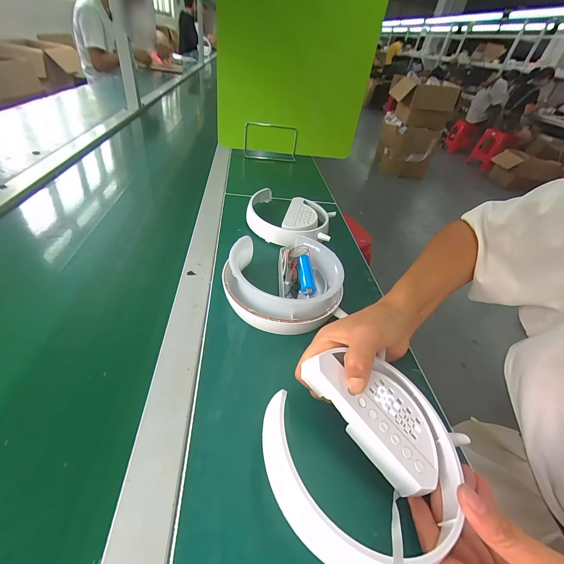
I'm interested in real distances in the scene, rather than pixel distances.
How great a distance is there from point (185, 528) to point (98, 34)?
107.80 inches

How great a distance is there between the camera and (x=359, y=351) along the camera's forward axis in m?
0.219

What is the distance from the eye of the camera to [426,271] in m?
0.316

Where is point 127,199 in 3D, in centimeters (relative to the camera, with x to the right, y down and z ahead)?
(-66.5, -35.3, 120.3)

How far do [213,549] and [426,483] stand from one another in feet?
0.507

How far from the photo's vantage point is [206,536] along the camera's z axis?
0.193 m

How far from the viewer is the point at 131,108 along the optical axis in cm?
104.9

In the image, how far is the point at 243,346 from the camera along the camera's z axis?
0.312 meters

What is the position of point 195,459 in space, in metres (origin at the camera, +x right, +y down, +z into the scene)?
(-0.070, 0.143, 0.227)

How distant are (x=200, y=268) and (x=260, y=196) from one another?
222mm

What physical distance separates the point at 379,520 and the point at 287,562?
7.6cm

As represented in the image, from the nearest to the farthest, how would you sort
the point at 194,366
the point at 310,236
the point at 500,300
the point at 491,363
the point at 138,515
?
the point at 138,515
the point at 194,366
the point at 500,300
the point at 310,236
the point at 491,363

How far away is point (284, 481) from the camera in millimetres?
180

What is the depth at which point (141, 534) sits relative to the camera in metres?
0.186

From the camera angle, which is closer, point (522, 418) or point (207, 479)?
point (207, 479)

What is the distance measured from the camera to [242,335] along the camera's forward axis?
0.325 m

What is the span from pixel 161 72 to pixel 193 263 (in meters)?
2.460

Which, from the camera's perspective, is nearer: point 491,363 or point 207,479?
point 207,479

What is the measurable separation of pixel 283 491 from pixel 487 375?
1472mm

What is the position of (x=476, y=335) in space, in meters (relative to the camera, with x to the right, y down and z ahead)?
(0.998, 0.273, 1.441)

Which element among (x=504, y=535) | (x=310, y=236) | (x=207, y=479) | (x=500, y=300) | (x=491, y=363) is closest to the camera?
(x=504, y=535)

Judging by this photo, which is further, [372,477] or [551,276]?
[551,276]

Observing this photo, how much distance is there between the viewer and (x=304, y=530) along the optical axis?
170 millimetres
